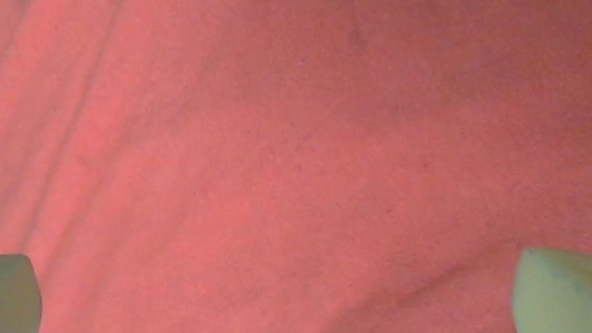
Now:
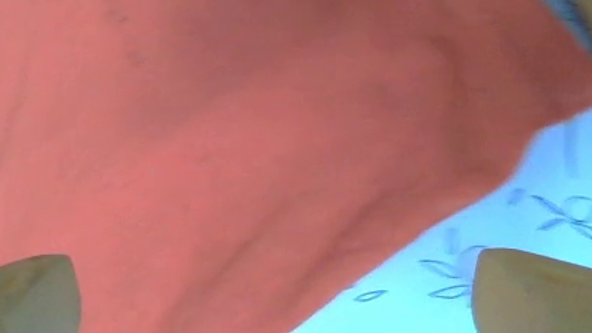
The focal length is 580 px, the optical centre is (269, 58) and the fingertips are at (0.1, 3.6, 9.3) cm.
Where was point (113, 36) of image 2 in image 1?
[336, 10]
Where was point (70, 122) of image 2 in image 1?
[270, 90]
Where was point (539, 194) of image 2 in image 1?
out of view
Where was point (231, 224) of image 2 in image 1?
[443, 243]
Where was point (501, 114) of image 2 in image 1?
out of view
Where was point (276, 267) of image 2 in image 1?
[491, 303]
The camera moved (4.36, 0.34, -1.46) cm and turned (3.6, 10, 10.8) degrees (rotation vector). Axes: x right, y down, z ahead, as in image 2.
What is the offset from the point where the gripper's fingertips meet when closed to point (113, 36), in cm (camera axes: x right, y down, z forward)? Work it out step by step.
Same point in image 1: (336, 10)
Lens distortion: small
Corrected for the turn = (336, 10) rotated by (-3.6, -10, -10.8) degrees = (228, 44)
Parallax in x = 228 - 113 = 115 px
Pixels from centre = 228 - 269 = -41 px
Depth = (focal length · move right - pixels from centre · move ahead) / parallax = (580 · 4.36 - (-41) · (-1.46)) / 115 = (2528.8 - 59.86) / 115 = 2468.94 / 115 = 21.5 cm
Right of the camera = (x - centre x) · depth / focal length = (113 - 269) · 21.5 / 580 = -5.8 cm
Down from the camera = (y - centre y) · depth / focal length = (36 - 58) · 21.5 / 580 = -0.8 cm
Offset = (right, down, depth) - fingertips = (-5.8, -0.8, 21.5) - (0.1, 3.6, 9.3) = (-5.9, -4.4, 12.2) cm
Between the fingers? no
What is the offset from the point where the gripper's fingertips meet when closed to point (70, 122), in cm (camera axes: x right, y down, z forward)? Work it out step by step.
Same point in image 1: (270, 90)
Lens distortion: small
Corrected for the turn = (270, 90) rotated by (-3.6, -10, -10.8) degrees = (178, 136)
Parallax in x = 178 - 70 = 108 px
Pixels from centre = 178 - 269 = -91 px
Depth = (focal length · move right - pixels from centre · move ahead) / parallax = (580 · 4.36 - (-91) · (-1.46)) / 108 = (2528.8 - 132.86) / 108 = 2395.94 / 108 = 22.2 cm
Right of the camera = (x - centre x) · depth / focal length = (70 - 269) · 22.2 / 580 = -7.6 cm
Down from the camera = (y - centre y) · depth / focal length = (122 - 58) · 22.2 / 580 = 2.4 cm
Offset = (right, down, depth) - fingertips = (-7.6, 2.4, 22.2) - (0.1, 3.6, 9.3) = (-7.7, -1.2, 12.9) cm
Between the fingers? no
